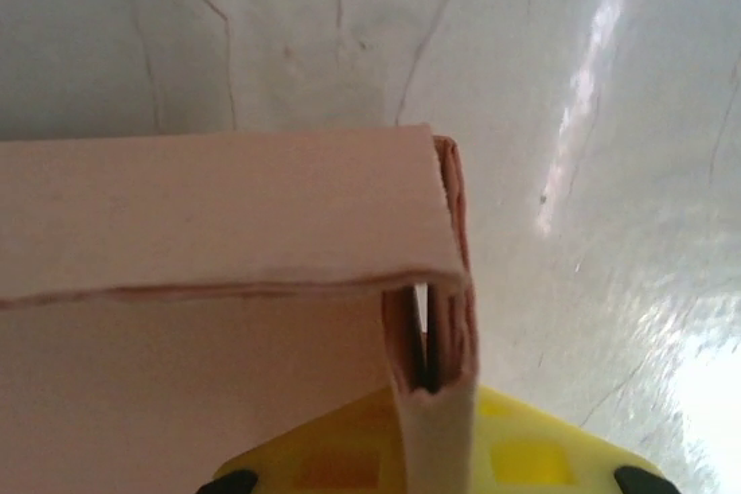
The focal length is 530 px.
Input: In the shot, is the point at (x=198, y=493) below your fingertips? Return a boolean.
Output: True
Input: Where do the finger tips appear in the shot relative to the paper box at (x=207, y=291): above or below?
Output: Below
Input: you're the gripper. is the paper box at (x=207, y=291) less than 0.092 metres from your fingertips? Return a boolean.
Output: True
